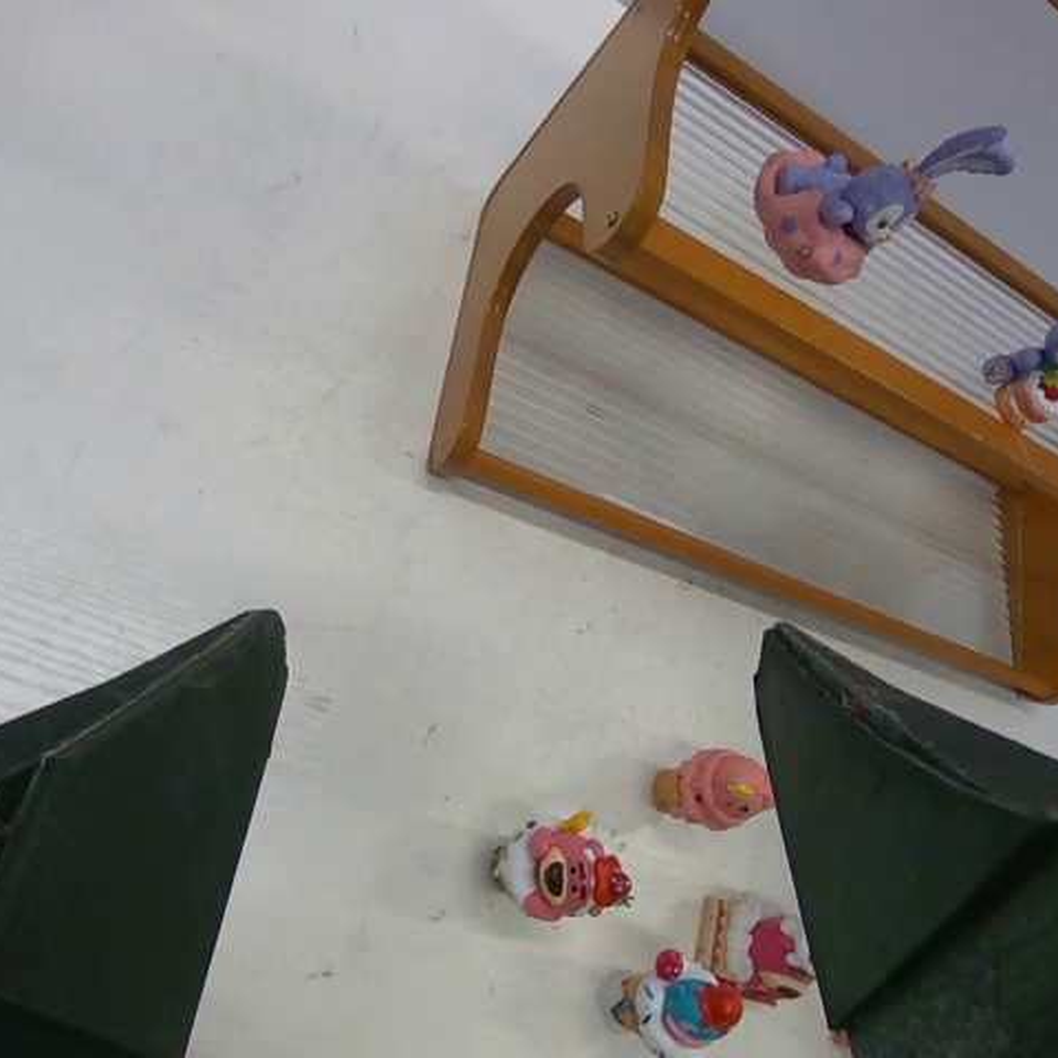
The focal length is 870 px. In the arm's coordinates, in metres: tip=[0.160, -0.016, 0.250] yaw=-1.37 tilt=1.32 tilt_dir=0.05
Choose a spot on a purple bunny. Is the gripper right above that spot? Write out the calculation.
Purple bunny: pixel (871, 203)
Spot straight below the gripper: (226, 774)
Offset right in the image ≈ 0.173 m
Offset up in the image ≈ 0.214 m
Image right, in the arm's axes = (cos(yaw), sin(yaw)) = (cos(-1.37), sin(-1.37)) = (0.199, -0.980)
Image up, in the arm's axes = (-sin(yaw), cos(yaw)) = (0.980, 0.199)
Move = offset right · image right + offset up · image up = 0.173 · (0.199, -0.980) + 0.214 · (0.980, 0.199) = (0.244, -0.127) m
Goal = tip + move = (0.160, -0.016) + (0.244, -0.127) = (0.404, -0.143) m
Length of the move = √(0.244² + (-0.127)²) = 0.275 m
Lined up (within 0.02 m)? 0.275 ≥ 0.02, so no
